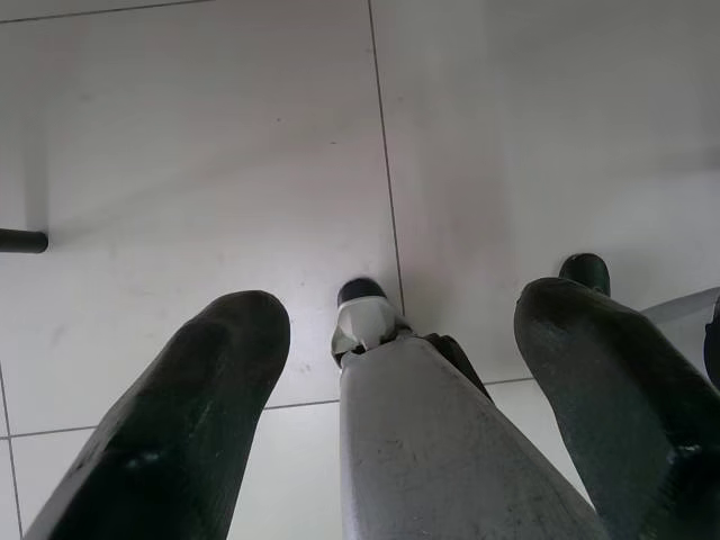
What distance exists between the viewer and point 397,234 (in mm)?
607

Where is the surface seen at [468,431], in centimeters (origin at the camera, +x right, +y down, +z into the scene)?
(3.3, 5.0, 14.0)

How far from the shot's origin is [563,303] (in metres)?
0.087

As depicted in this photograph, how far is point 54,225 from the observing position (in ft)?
1.993

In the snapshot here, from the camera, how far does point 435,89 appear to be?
589 millimetres

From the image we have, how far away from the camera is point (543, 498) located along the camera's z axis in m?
0.107

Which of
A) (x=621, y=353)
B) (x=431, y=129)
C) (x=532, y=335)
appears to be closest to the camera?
(x=621, y=353)

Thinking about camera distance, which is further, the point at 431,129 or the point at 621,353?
the point at 431,129

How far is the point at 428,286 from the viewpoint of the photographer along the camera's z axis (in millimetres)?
613

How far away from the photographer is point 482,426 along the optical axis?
14.1 cm

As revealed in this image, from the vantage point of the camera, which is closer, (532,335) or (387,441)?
(532,335)

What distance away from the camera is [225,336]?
2.98 inches

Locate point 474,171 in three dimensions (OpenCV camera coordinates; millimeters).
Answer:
(148, -127, 600)

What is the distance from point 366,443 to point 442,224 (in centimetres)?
48.0

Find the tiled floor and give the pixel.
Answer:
(225, 146)

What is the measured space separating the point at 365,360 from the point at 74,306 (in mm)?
528

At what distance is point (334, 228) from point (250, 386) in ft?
1.735

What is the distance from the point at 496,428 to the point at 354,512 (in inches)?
1.92
